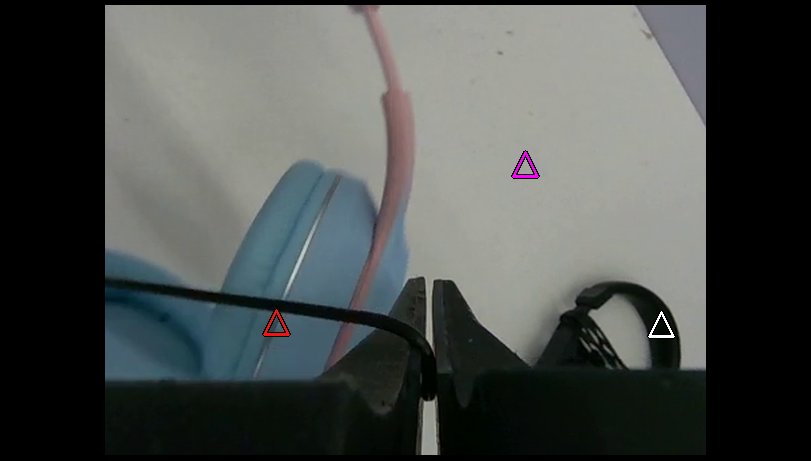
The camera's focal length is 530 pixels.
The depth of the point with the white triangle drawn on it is 22.3 in.
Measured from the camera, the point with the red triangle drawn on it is 6.7 in away.
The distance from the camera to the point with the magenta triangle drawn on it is 21.1 in.
